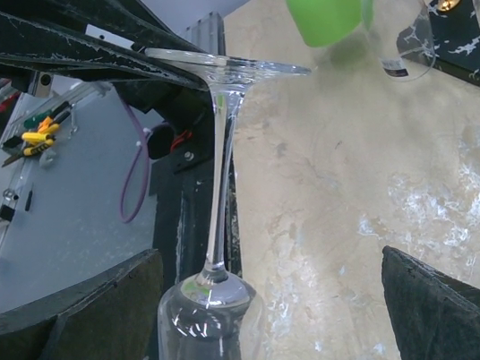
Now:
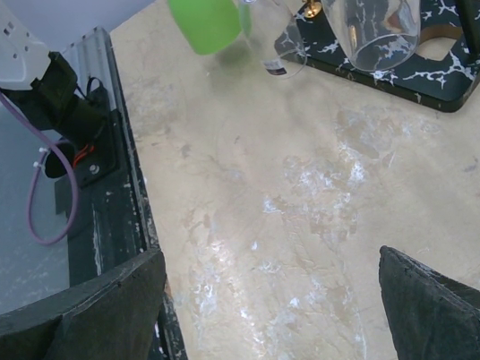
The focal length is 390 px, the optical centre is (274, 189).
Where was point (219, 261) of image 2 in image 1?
[300, 279]
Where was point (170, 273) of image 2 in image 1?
[247, 281]
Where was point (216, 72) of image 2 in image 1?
[325, 67]
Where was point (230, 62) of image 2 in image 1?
[343, 56]
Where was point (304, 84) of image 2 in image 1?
[427, 90]
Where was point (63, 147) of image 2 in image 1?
[163, 130]
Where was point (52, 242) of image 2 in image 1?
[141, 223]
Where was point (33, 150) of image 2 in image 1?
[139, 129]
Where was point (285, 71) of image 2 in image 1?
[406, 72]
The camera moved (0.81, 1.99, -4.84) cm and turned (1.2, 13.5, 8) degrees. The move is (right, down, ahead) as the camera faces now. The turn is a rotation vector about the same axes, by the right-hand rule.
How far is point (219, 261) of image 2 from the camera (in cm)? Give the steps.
In image 1: (300, 279)
Lens distortion: small
Without the rotation = (300, 279) rotated by (-1.2, -13.5, -8) degrees = (221, 290)
Shift in y = 290 - 261 = 29 px
Pixels from centre = 290 - 189 = 101 px
Depth = (focal length * move down - pixels from centre * move ahead) / shift = (390 * 1.99 - 101 * (-4.84)) / 29 = (776.1 - (-488.84)) / 29 = 1264.94 / 29 = 43.6 cm
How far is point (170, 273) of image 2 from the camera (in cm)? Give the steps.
In image 1: (247, 281)
Lens distortion: small
Without the rotation = (247, 281) rotated by (-1.2, -13.5, -8) degrees = (166, 303)
Shift in y = 303 - 273 = 30 px
Pixels from centre = 303 - 189 = 114 px
Depth = (focal length * move down - pixels from centre * move ahead) / shift = (390 * 1.99 - 114 * (-4.84)) / 30 = (776.1 - (-551.76)) / 30 = 1327.86 / 30 = 44.3 cm
